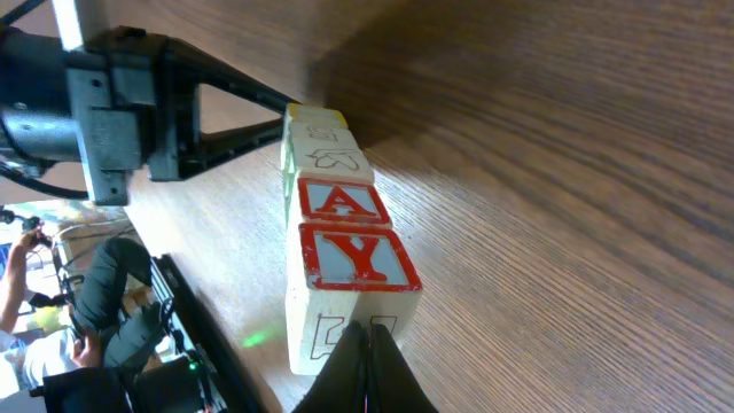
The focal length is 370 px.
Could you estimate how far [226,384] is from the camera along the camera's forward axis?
395 mm

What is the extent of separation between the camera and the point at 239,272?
0.359 meters

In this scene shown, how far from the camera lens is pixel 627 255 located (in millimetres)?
124

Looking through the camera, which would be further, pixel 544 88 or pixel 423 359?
pixel 423 359

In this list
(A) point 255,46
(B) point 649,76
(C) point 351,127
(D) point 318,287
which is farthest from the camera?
(A) point 255,46

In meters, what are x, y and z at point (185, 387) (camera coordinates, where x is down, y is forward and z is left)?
(0.193, 0.390, 0.189)

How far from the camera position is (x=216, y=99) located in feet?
1.103

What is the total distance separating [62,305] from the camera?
5.550 feet

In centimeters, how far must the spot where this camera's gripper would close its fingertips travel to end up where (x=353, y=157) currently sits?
8.3

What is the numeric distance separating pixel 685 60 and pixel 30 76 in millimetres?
239

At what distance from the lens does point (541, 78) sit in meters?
0.135

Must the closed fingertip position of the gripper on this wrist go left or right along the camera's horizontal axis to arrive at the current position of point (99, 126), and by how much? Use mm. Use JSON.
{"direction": "left", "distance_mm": 106}

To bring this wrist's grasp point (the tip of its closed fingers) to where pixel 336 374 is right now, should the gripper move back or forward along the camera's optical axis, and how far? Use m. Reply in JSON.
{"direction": "back", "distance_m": 0.028}

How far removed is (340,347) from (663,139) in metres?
0.114

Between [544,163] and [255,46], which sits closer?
[544,163]

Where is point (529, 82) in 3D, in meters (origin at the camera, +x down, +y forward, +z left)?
(-0.046, 0.139, -0.062)

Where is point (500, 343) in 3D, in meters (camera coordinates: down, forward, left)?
(0.062, 0.165, -0.061)

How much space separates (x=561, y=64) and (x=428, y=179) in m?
0.073

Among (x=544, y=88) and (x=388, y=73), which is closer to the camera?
(x=544, y=88)

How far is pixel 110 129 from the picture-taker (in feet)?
0.493

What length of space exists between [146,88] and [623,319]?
7.88 inches

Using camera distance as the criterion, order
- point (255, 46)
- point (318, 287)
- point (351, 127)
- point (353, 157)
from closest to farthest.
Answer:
point (318, 287) → point (353, 157) → point (351, 127) → point (255, 46)

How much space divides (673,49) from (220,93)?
1.024 ft

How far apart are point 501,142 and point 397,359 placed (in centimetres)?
10.8

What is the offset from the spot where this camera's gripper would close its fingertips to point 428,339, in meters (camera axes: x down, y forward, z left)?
(0.036, 0.101, -0.034)

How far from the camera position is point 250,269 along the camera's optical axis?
0.341m

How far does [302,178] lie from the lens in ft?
0.448
